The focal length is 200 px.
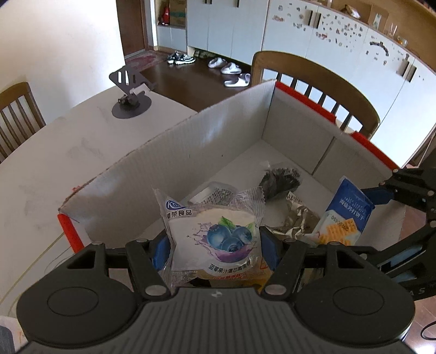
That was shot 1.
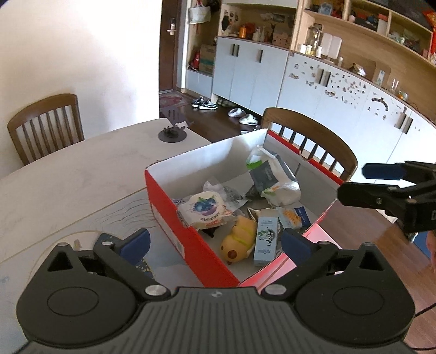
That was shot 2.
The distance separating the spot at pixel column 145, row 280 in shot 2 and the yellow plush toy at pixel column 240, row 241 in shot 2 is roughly 23.6 centimeters.
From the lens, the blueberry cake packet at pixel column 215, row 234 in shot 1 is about 12.3 centimeters away.
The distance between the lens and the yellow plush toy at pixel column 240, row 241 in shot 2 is 28.7 centimeters.
